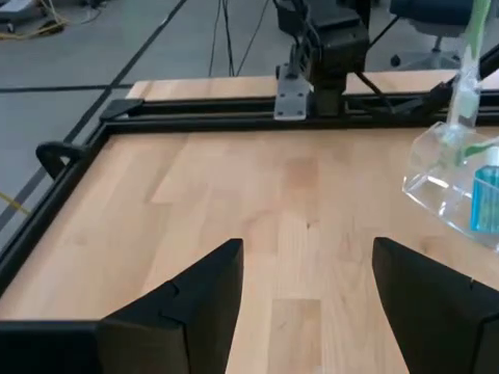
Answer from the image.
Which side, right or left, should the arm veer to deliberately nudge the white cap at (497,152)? right
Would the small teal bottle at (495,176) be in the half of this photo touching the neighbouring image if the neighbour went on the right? yes
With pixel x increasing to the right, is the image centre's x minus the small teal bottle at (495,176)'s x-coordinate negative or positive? negative
